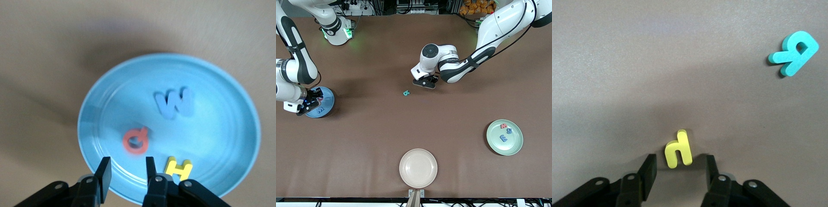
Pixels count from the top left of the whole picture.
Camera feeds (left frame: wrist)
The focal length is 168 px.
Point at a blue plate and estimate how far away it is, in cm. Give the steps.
Position in the image: (241, 108)
Edge pixels: (77, 135), (258, 119)
Size in the image = sqrt((258 - 77)**2 + (135 - 119)**2) = 182 px
Physical size ~ 19.2 cm
Distance = focal length * physical size / size in the image = 168 * 19.2 / 182 = 17.7 cm
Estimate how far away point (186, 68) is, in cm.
16.3
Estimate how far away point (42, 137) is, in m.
0.233
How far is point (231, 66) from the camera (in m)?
0.168
